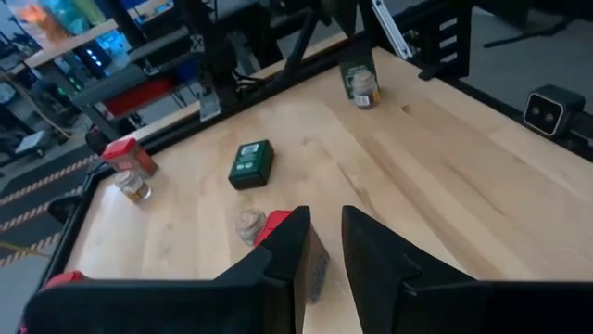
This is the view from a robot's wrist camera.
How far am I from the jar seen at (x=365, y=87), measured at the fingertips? Around 436 millimetres to the jar seen at (x=365, y=87).
